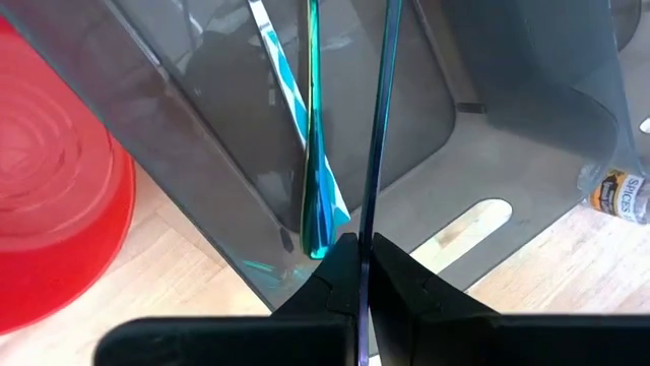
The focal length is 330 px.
the camera and pixel (439, 333) less than 8 centimetres apart? Return a boolean.
True
What's the distance to pixel (525, 201) from the camera position (centimetres)? A rough figure will do. Use a full sentence.
Pixel (525, 201) is at a depth of 22 centimetres.
Is distance camera to pixel (222, 227) smaller than 39 centimetres? Return a boolean.
True
Depth check: which is nearer the camera, pixel (351, 76) or pixel (441, 145)? Use a full sentence.
Out of pixel (351, 76) and pixel (441, 145), closest to the camera is pixel (351, 76).
Please tell me the depth of pixel (275, 166) as seen from the camera. (Unit: centimetres) A rough figure will do. Use a full sentence.
The camera is separated from pixel (275, 166) by 16 centimetres.
How much distance separates the camera from pixel (514, 65) (centimetres)? A rough figure will do. Use a full sentence.
The distance from the camera to pixel (514, 65) is 18 centimetres.
